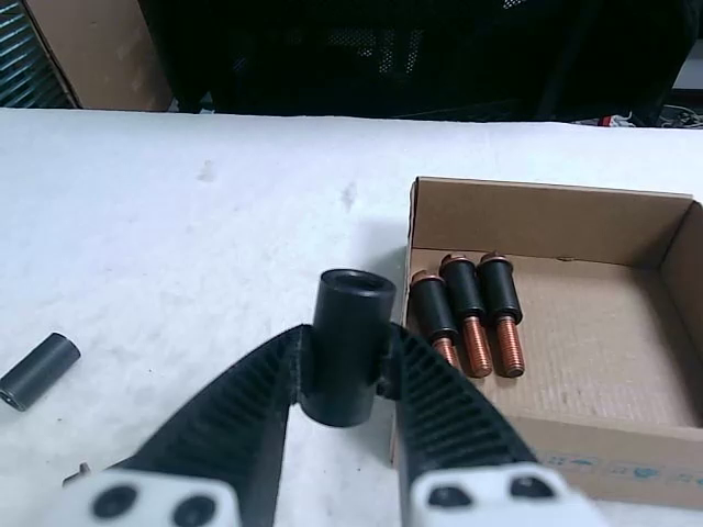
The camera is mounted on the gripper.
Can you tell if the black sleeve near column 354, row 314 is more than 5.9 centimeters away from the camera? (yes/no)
yes
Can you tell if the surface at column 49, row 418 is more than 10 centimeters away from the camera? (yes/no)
yes
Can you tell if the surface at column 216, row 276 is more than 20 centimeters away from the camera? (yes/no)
yes
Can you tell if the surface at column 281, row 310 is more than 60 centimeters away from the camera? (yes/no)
no
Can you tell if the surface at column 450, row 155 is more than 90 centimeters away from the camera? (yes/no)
no
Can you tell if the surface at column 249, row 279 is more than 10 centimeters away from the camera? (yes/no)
yes
